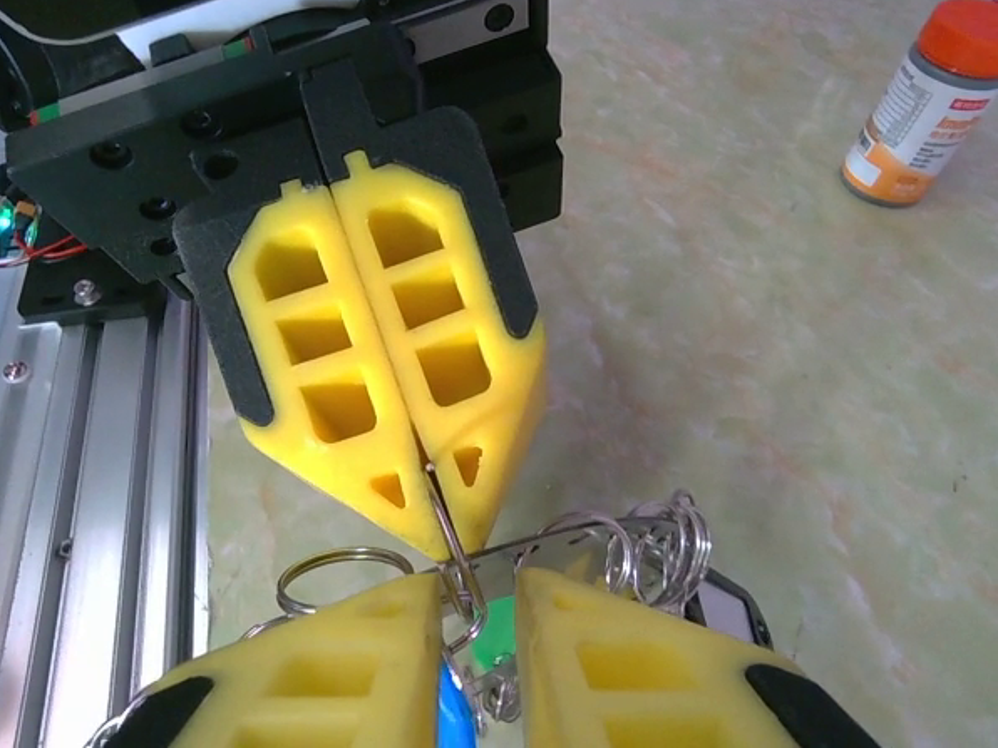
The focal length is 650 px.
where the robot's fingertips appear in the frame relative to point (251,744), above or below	Above.
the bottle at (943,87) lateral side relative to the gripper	Right.
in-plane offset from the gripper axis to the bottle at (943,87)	Right by 10.2 inches, up by 2.1 inches.
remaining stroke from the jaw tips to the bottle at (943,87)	12.2 inches.
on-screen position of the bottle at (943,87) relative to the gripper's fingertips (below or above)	Above.
